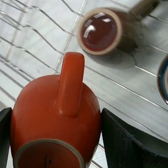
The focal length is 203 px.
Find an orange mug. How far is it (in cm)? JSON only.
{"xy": [56, 122], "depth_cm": 10.8}
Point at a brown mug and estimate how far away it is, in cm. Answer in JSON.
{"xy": [105, 32], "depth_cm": 17.4}
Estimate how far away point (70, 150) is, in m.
0.104
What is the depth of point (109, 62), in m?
0.195
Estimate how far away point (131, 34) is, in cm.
18.1
